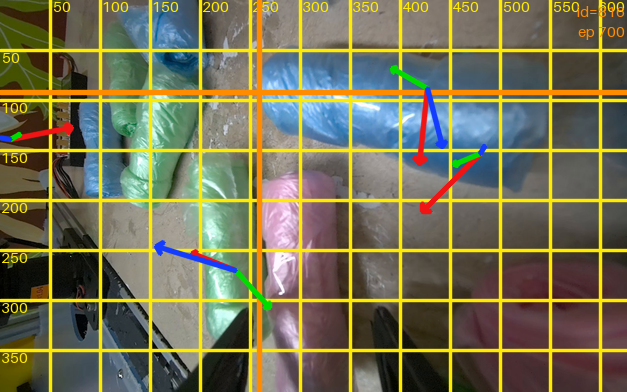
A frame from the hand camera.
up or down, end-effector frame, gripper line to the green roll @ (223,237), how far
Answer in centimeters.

Moving 1.1 cm up aligns it.

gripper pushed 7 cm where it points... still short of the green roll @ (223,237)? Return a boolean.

false

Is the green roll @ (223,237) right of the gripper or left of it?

From what I can see, left.

